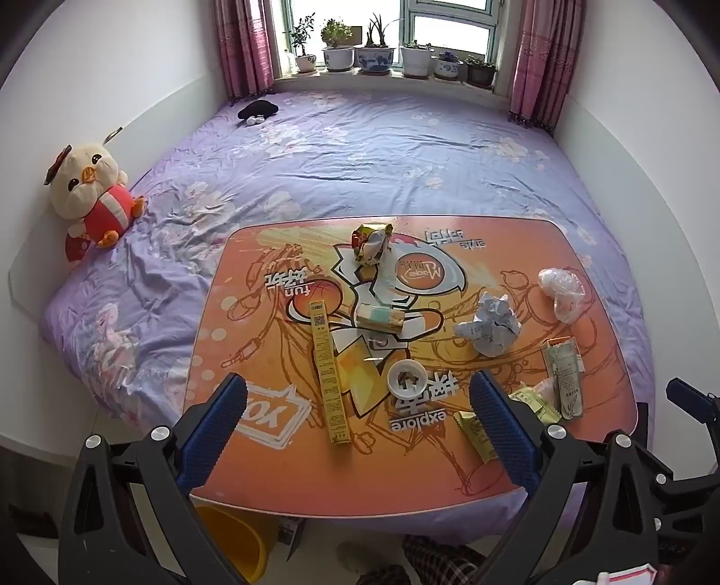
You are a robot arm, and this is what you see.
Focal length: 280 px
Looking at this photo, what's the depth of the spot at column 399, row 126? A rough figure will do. about 112 centimetres
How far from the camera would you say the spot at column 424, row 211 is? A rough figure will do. about 78 centimetres
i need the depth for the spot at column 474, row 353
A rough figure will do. about 27 centimetres
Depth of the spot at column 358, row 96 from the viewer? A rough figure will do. about 132 centimetres
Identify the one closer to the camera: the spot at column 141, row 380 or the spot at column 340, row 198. the spot at column 141, row 380
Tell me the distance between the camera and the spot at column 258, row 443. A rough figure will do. about 23 centimetres
